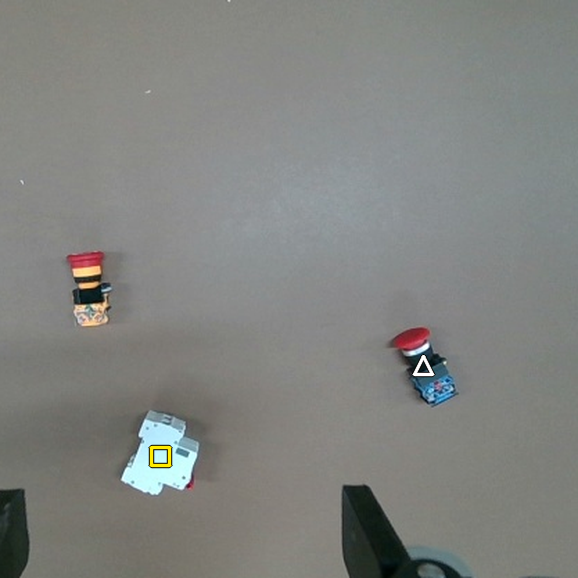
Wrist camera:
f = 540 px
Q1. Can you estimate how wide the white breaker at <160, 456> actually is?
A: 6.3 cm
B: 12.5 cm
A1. A: 6.3 cm

